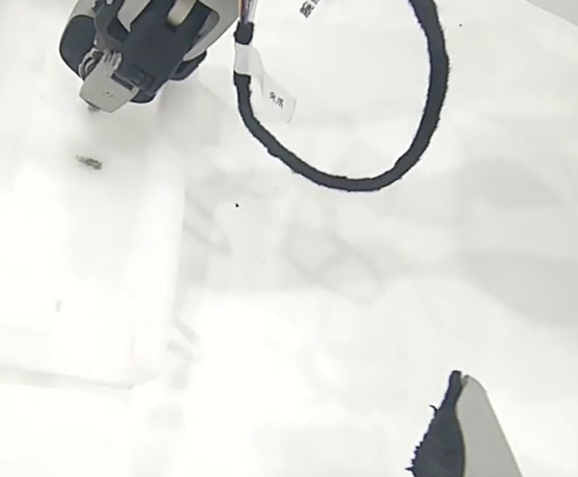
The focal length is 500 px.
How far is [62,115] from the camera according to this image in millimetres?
318

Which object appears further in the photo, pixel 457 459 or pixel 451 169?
pixel 451 169

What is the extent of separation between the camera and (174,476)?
245 mm

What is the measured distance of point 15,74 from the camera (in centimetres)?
31.7

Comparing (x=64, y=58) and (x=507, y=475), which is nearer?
(x=507, y=475)

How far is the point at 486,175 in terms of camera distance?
45.2cm

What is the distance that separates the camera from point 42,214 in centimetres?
27.9

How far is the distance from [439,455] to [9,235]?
0.251 metres

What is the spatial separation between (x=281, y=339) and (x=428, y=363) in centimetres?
10.0

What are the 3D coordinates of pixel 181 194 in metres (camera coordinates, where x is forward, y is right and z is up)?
(0.323, -0.068, 0.029)

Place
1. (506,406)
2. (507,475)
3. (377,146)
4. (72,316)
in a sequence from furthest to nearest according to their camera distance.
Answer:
(377,146)
(506,406)
(72,316)
(507,475)

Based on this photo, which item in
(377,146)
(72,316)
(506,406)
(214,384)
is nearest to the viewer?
(72,316)

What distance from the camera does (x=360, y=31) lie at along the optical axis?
1.597 feet

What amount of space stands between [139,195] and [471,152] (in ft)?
0.919

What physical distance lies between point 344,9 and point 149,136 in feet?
0.803

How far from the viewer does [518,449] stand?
0.335m

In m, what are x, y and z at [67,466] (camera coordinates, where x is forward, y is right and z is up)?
(0.226, -0.111, -0.115)

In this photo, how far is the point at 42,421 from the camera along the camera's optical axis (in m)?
0.232

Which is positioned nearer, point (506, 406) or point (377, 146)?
point (506, 406)

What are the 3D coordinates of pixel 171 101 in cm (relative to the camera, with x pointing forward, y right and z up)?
(36.2, -8.1, 9.5)

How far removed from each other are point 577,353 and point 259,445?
0.251 m

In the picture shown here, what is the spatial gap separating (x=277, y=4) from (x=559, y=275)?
31.2 cm

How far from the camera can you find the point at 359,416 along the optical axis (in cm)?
30.4
